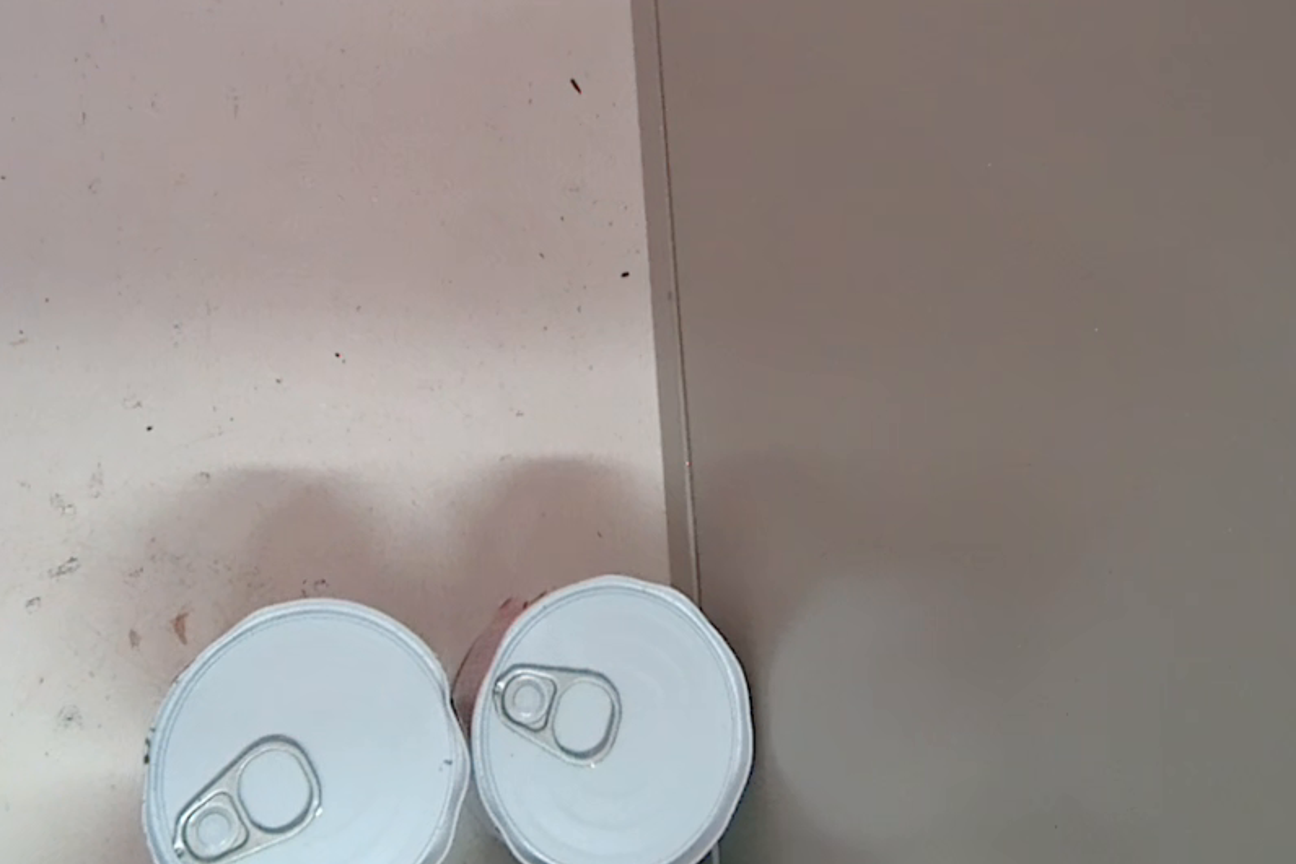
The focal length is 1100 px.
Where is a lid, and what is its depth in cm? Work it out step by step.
Location: (306, 750)
Opposite edges: (147, 774), (466, 774)
Size in the image = 466 - 147 = 319 px
True size ≈ 7.3 cm
Depth = focal length × true size / size in the image = 1100 × 7.3 / 319 = 25.2 cm
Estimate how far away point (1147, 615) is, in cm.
16.8
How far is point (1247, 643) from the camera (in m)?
0.151
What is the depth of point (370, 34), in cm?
37.3
